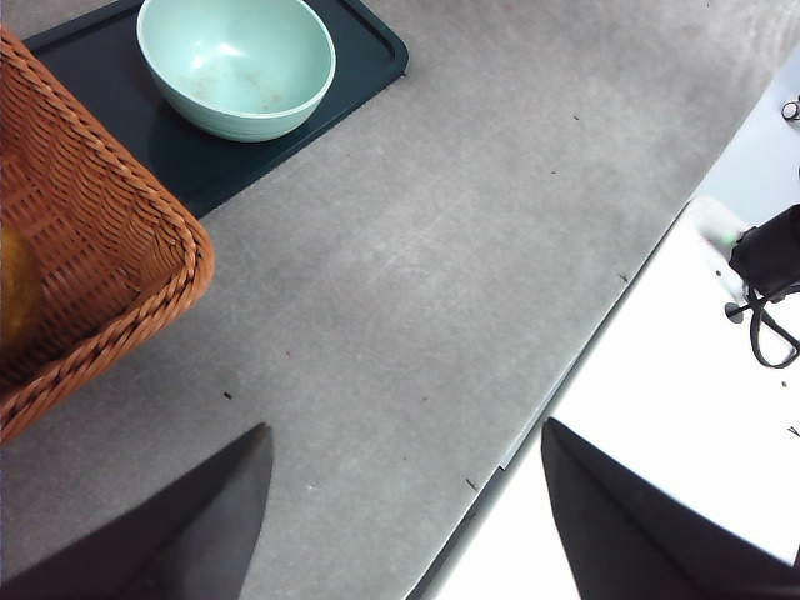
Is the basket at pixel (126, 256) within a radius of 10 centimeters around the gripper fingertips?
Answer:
No.
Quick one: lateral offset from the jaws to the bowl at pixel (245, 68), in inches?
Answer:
Left: 4.8 inches.
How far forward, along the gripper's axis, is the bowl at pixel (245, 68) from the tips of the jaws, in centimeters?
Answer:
About 34.7 centimeters.
